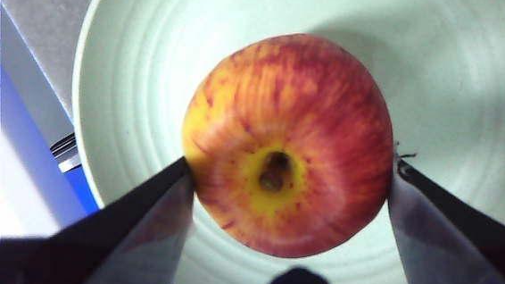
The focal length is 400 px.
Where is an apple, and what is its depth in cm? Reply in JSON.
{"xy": [288, 129], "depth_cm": 10.8}
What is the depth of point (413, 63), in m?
0.173
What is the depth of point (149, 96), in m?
0.188
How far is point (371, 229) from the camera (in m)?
0.187
